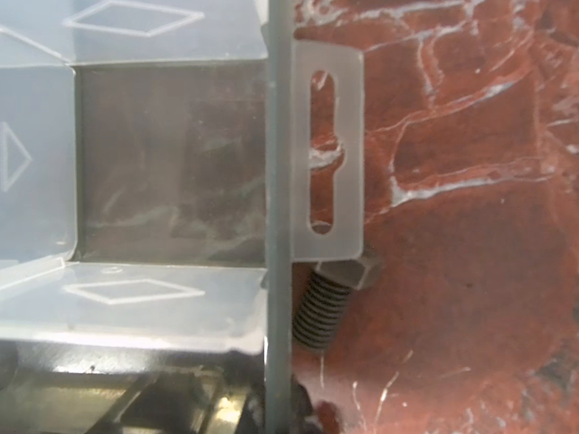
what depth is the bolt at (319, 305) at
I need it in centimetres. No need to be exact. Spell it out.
twelve centimetres
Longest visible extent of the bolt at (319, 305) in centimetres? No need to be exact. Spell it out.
three centimetres
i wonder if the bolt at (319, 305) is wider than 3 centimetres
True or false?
false
